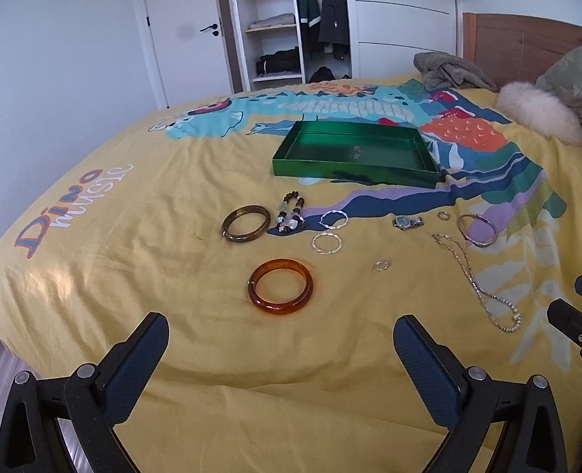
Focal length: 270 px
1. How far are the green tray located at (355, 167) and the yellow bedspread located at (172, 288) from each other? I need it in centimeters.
34.5 cm.
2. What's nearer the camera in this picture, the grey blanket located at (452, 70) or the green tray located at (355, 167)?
The green tray.
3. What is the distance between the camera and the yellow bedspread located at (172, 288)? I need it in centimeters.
31.3 cm.
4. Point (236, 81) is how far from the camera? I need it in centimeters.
193.4 cm.
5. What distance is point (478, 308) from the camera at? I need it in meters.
0.245 m.
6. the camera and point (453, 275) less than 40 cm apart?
Yes.
